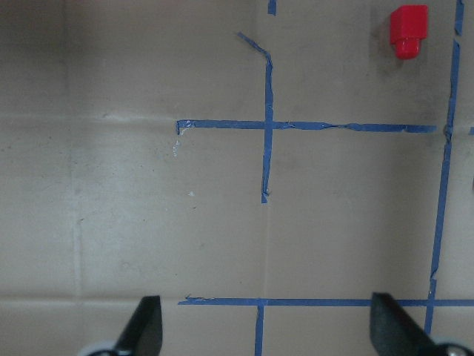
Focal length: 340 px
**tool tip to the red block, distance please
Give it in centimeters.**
39 centimeters

